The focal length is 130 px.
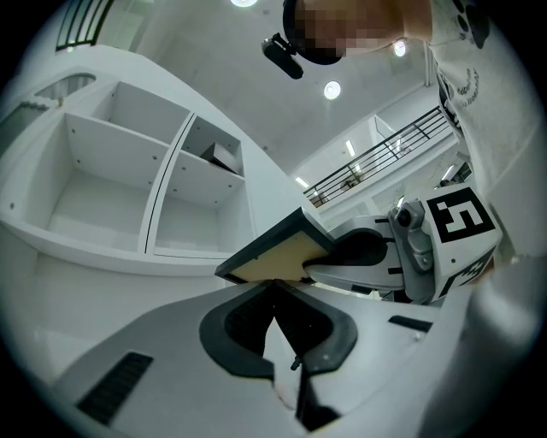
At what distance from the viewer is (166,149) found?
0.999 ft

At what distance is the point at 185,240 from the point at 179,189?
0.691 feet

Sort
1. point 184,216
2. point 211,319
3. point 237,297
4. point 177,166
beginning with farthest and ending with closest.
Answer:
point 184,216
point 177,166
point 237,297
point 211,319

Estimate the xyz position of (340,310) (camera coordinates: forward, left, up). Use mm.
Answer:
(57, -36, -50)

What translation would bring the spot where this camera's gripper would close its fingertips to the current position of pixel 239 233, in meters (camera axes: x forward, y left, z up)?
(0.399, 0.147, -0.006)

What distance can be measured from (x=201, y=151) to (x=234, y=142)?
0.631 ft

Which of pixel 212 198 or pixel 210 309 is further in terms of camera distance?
pixel 212 198

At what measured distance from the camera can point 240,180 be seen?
0.487m

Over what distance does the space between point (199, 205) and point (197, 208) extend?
0.65 inches

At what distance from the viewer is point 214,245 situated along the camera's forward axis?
554mm

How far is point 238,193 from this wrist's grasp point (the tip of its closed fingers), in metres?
0.486

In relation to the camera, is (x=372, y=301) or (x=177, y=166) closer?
(x=372, y=301)

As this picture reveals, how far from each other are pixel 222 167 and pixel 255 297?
18.23 inches

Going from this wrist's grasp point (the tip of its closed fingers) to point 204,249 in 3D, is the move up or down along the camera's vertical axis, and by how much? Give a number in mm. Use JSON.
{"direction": "down", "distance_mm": 80}

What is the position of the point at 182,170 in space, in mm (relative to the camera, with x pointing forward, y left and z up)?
(380, 319, 167)

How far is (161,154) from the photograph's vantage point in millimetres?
312

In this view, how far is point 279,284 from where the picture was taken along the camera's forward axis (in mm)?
99

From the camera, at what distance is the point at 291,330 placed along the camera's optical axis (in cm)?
8.1

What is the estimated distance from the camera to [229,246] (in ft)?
1.731

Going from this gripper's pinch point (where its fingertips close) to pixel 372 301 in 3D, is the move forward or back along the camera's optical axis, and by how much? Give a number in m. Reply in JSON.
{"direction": "back", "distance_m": 0.053}

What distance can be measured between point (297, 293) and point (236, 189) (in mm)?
507

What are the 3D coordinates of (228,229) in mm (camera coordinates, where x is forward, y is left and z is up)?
(553, 202, -50)

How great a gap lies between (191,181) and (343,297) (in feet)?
1.795

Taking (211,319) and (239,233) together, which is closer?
(211,319)

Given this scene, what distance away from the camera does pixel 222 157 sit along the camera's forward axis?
42.6cm

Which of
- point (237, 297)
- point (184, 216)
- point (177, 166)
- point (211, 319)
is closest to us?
point (211, 319)

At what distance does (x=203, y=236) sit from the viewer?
52.9 centimetres
